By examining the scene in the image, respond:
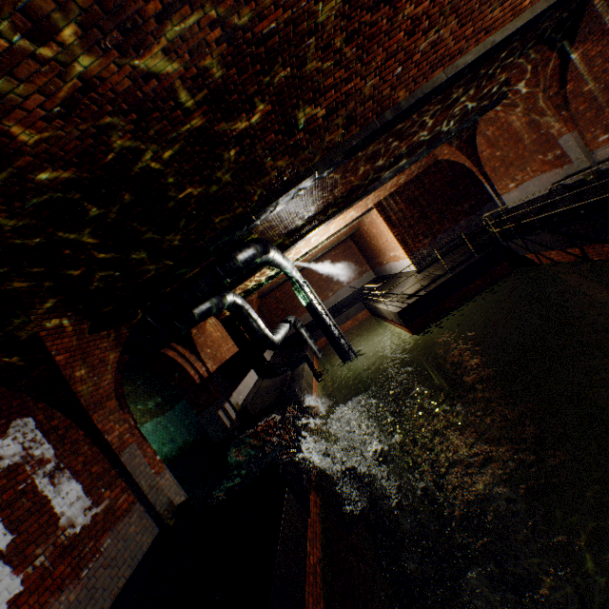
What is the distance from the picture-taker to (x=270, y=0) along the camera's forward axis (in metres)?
2.35

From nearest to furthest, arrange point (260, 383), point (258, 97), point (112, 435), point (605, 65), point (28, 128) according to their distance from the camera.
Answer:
point (28, 128) → point (258, 97) → point (112, 435) → point (605, 65) → point (260, 383)

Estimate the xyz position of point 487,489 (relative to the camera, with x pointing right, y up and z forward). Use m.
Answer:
(5.61, -5.67, 9.32)

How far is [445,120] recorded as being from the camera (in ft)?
29.1

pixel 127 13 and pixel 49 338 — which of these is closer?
pixel 127 13

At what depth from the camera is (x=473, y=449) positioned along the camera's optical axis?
10680 millimetres

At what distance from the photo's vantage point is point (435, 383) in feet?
47.4

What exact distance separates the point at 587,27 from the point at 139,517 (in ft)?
49.3

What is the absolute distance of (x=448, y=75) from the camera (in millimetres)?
4824

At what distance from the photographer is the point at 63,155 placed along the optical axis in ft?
8.04

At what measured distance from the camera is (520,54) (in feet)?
25.8

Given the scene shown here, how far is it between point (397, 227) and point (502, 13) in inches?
407

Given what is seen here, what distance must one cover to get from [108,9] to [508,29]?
5.89 m

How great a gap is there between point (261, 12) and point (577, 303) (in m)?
13.1

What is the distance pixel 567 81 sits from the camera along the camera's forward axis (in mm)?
8906

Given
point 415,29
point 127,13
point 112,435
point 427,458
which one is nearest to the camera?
point 127,13

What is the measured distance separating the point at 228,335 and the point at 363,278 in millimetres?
13563

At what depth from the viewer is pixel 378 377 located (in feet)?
70.3

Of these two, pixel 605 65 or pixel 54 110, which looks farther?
pixel 605 65

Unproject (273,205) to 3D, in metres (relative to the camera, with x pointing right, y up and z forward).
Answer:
(-0.52, 1.68, 5.16)

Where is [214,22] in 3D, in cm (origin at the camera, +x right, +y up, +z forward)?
(-66, 206, 222)

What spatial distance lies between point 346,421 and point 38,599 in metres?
13.3
